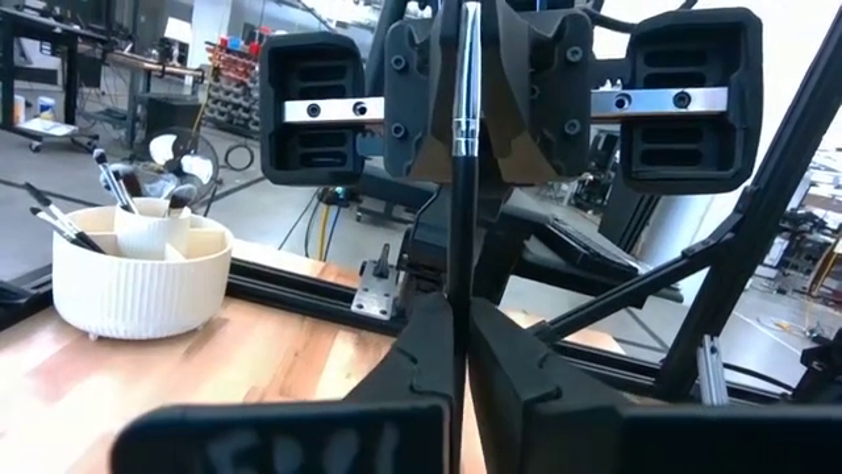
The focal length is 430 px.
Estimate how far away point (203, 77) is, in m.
4.346
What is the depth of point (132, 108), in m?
3.794
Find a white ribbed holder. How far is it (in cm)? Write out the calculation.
Position in the image: (142, 269)
Opposite edges: (109, 337), (167, 200)
Size in pixels = √((167 - 109)² + (337 - 200)²) = 149 px
Physical size ≈ 13.2 cm
Distance = focal length × physical size / size in pixels = 430 × 13.2 / 149 = 38.1 cm
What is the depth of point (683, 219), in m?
3.466
